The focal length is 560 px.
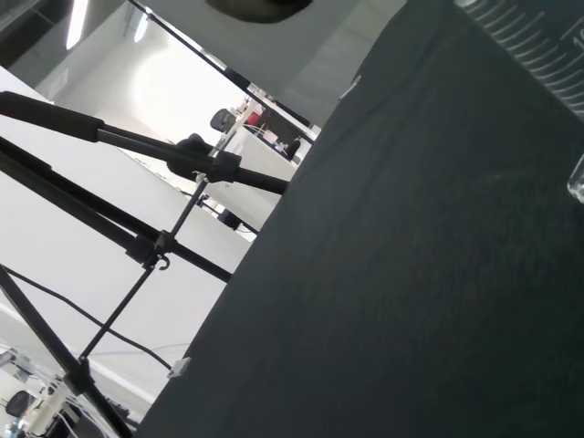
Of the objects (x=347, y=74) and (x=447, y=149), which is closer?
(x=447, y=149)

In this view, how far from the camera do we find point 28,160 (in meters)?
0.744

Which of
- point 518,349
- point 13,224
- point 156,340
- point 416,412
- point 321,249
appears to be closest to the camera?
point 518,349

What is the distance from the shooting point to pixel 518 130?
0.783 feet

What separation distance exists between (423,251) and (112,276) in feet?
5.228

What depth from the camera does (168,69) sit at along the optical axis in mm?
6495

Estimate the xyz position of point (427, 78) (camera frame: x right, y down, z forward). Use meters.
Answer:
(0.100, -0.106, 0.421)

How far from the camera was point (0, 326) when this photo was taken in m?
1.490

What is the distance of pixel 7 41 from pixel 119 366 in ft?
18.081

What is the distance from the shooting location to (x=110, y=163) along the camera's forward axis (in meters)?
2.031

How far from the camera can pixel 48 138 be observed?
1.921m

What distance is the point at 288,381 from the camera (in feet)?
0.905

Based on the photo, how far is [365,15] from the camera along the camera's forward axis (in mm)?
2036

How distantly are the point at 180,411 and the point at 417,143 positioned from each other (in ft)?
0.844

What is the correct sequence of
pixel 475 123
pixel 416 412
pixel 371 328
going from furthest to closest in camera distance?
pixel 475 123
pixel 371 328
pixel 416 412

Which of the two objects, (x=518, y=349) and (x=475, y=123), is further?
(x=475, y=123)

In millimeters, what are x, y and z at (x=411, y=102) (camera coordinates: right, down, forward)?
(87, -88, 417)

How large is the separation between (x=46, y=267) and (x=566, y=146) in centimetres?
165.3

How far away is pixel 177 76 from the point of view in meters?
6.508

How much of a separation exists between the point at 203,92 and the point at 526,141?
6.626 m

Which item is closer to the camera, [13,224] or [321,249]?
[321,249]

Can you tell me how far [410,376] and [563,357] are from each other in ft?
0.199

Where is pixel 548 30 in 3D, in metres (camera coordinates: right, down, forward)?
(0.060, -0.044, 0.132)
